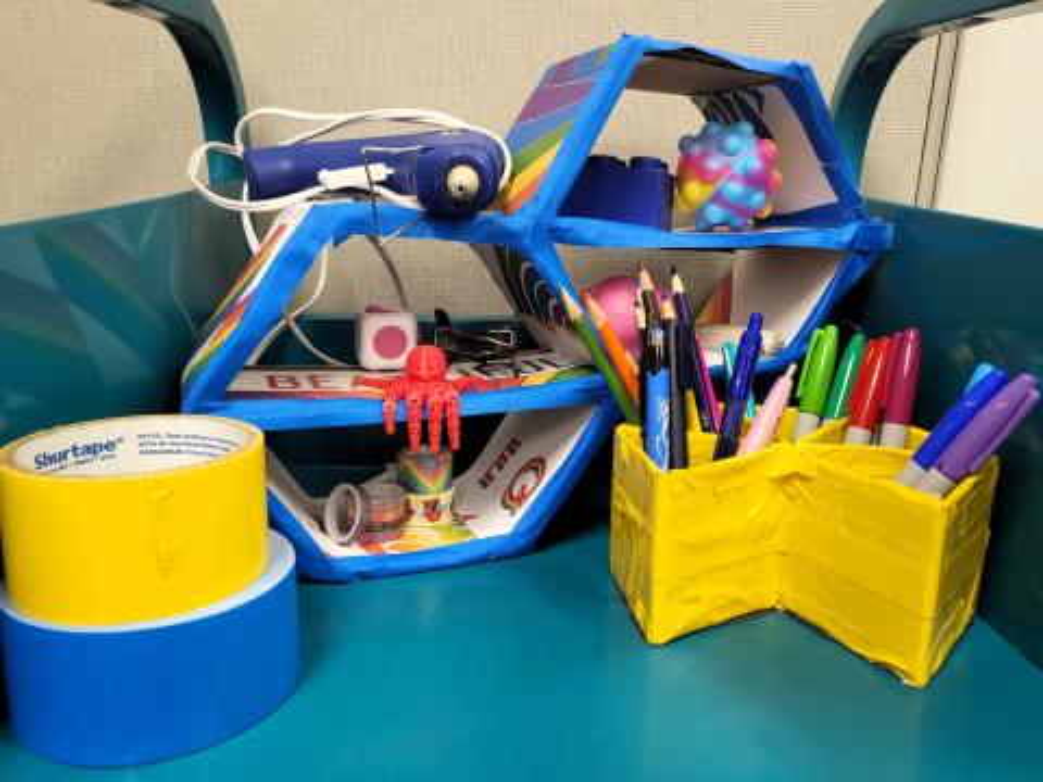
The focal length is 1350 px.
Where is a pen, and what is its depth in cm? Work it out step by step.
Location: (674, 389)
Opposite edges: (668, 298), (681, 468)
Span in the image = √((681 - 668)² + (468 - 298)²) = 170 px
Actual span ≈ 7.4 cm
Depth = focal length · actual span / span in the image = 1350 · 7.4 / 170 = 58.8 cm
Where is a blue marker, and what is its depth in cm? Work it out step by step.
Location: (739, 389)
Opposite edges: (722, 457), (757, 313)
Span in the image = √((757 - 722)² + (457 - 313)²) = 148 px
Actual span ≈ 6.6 cm
Depth = focal length · actual span / span in the image = 1350 · 6.6 / 148 = 60.2 cm
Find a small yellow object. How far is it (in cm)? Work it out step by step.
Location: (802, 546)
Opposite edges: (616, 520), (981, 568)
Span in the image = √((981 - 616)² + (568 - 520)²) = 368 px
Actual span ≈ 15.9 cm
Depth = focal length · actual span / span in the image = 1350 · 15.9 / 368 = 58.3 cm
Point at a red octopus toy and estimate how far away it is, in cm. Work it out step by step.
Location: (426, 396)
Opposite edges: (359, 379), (459, 424)
Span in the image = √((459 - 359)² + (424 - 379)²) = 110 px
Actual span ≈ 5.2 cm
Depth = focal length · actual span / span in the image = 1350 · 5.2 / 110 = 63.8 cm
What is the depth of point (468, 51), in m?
0.820
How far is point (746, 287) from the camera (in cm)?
77.6
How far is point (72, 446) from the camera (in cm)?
52.9
